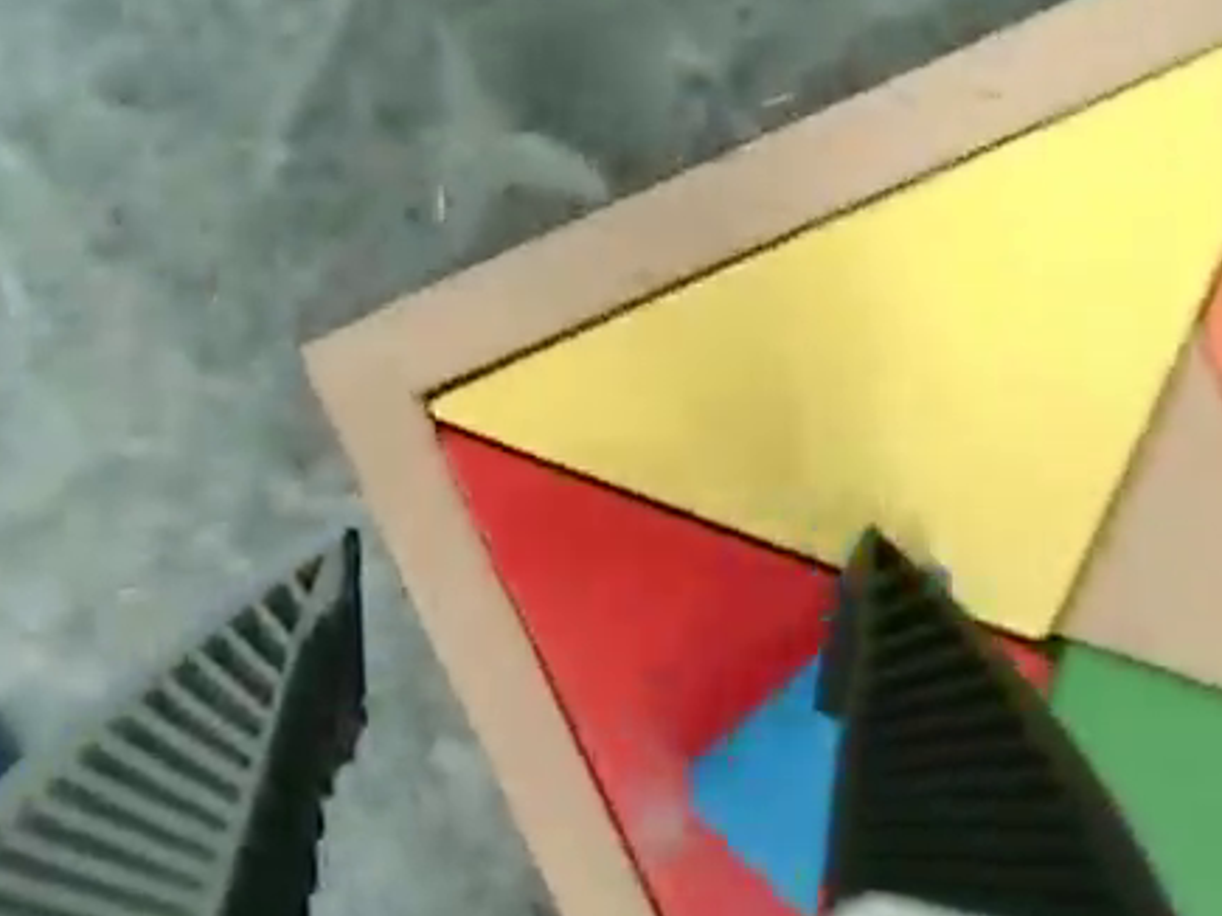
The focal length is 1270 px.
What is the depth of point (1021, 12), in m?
0.13
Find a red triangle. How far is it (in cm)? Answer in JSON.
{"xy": [667, 622], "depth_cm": 13.5}
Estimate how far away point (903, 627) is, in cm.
11.1
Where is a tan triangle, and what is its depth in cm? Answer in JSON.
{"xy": [1192, 591], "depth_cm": 13.1}
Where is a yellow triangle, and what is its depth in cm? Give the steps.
Pixel: (936, 369)
Edge pixels: (877, 202), (1058, 611)
Span in the image = √((1058 - 877)² + (611 - 202)²) = 447 px
Physical span ≈ 4.6 cm
Depth = focal length · physical span / span in the image = 1270 · 4.6 / 447 = 13.1 cm
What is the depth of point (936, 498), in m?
0.13
